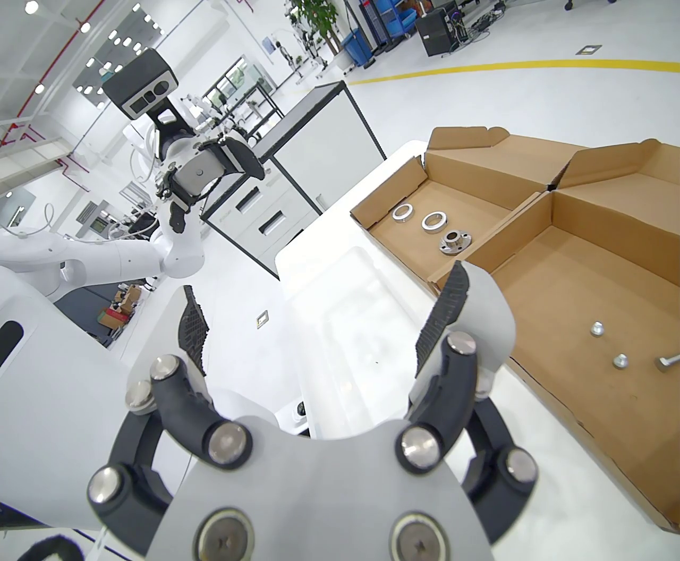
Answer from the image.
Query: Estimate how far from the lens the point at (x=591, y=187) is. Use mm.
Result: ~323 millimeters
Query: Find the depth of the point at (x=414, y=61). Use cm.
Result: ~325.5 centimeters
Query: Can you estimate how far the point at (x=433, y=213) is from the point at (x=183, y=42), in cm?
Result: ~614.4 centimeters
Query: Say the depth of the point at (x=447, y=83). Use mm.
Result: ~2373 millimeters
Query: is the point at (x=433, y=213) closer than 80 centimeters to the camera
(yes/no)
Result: yes
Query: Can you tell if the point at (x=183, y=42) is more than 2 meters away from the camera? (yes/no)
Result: yes
